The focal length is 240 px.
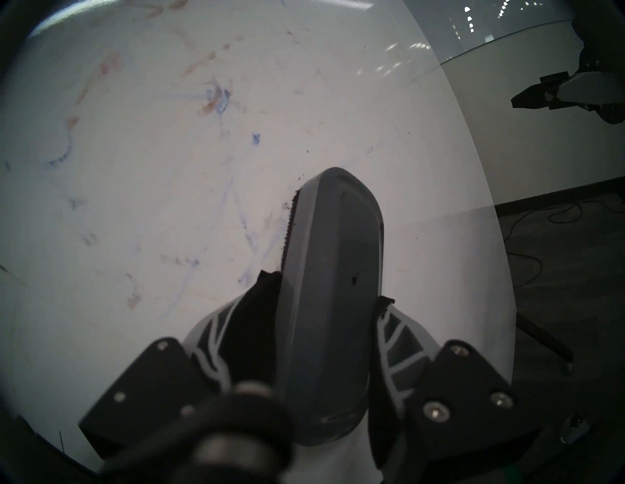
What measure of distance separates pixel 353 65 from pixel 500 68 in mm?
1832

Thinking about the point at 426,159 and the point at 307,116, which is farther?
the point at 426,159

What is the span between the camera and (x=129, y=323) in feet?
0.241

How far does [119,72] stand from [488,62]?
201.3 cm

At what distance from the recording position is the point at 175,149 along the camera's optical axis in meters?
0.094

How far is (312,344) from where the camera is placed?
0.322 ft

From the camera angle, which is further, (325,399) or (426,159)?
(426,159)

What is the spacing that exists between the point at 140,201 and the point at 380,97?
243 mm

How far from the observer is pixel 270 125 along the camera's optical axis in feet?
0.431

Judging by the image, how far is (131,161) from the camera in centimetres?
8.2

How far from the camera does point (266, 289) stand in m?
0.105

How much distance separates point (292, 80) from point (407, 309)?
191 millimetres

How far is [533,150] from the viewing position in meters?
1.401

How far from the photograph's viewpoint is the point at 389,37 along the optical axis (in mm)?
302

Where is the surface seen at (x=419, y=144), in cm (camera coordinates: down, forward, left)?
(-12.3, 28.3, -13.5)

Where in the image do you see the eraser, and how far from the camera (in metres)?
[333,270], 0.112 metres

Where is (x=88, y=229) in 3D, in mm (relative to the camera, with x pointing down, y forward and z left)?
(-4, 69, 76)
